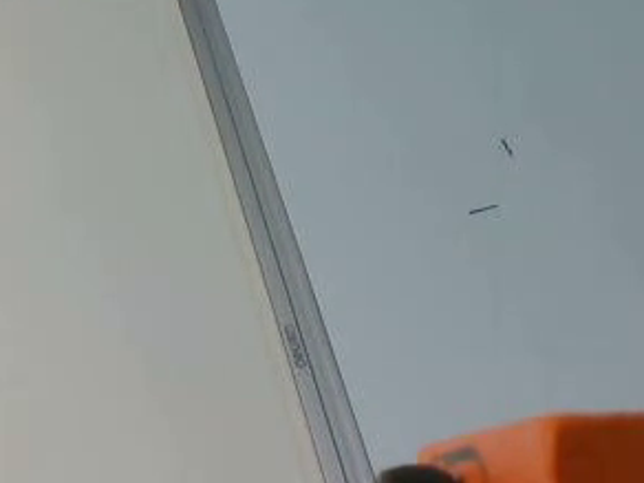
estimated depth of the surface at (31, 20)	693 mm
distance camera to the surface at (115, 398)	526 mm
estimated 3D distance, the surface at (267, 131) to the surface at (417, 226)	90 mm
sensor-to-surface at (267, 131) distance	624 mm
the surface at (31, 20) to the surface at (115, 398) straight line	252 mm
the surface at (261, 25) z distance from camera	678 mm
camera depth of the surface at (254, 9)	687 mm
